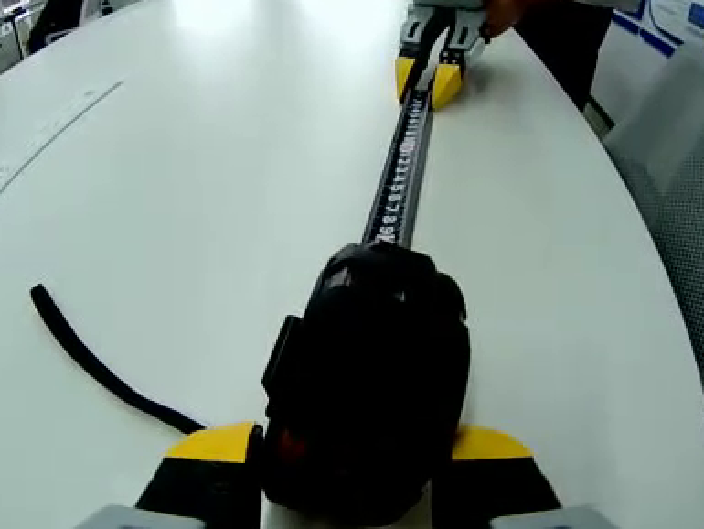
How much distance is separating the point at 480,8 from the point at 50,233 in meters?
0.44

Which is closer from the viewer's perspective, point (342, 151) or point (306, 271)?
point (306, 271)

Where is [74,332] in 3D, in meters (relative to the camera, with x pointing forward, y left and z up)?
(0.169, 0.153, -0.038)

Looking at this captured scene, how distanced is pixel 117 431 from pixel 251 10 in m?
0.80

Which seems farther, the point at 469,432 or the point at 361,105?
the point at 361,105

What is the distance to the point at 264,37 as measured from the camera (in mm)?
499

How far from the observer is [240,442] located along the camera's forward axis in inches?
3.79

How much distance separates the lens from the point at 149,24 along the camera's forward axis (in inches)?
25.09

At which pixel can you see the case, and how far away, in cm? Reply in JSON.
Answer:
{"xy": [368, 381], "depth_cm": 8.0}

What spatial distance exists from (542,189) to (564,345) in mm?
136

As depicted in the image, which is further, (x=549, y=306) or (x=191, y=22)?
(x=191, y=22)

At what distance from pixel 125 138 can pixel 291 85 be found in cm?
17.7

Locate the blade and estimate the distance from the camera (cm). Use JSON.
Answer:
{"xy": [412, 161], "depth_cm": 25.6}

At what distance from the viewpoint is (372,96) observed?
353 millimetres

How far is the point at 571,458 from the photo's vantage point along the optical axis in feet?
0.45

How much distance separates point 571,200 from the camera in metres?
0.26

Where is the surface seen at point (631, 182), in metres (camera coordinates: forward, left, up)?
(0.287, -0.263, 0.076)

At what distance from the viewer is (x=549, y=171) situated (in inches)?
11.04

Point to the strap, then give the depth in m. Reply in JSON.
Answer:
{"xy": [94, 363], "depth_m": 0.158}

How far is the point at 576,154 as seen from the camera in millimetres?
302
